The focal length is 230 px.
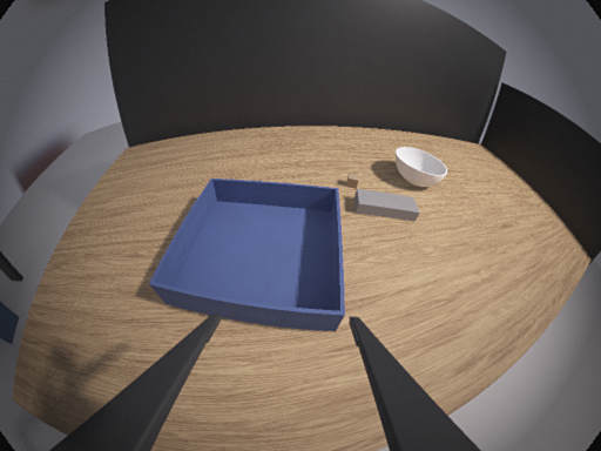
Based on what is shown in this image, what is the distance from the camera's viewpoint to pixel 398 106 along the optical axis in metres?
0.775

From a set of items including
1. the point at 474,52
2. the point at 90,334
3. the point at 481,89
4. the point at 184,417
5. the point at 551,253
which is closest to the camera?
the point at 184,417

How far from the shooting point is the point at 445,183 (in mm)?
538

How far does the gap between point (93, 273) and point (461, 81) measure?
1.393m

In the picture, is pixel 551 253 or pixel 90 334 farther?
pixel 551 253

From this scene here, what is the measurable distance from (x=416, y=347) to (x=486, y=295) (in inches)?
7.28

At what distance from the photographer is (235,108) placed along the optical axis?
27.10 inches

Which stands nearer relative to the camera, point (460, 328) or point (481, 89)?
point (460, 328)

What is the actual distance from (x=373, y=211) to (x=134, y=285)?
17.02 inches

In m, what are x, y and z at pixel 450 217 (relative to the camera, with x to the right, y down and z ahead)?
(0.335, -0.017, 0.430)

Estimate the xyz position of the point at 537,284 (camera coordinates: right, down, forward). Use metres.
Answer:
(0.527, 0.132, 0.292)

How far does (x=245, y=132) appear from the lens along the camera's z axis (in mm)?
690

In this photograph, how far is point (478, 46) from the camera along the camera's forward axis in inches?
22.07

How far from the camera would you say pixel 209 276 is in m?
0.299

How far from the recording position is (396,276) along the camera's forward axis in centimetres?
31.9

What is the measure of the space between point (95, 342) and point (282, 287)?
0.975 feet

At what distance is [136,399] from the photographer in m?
0.045
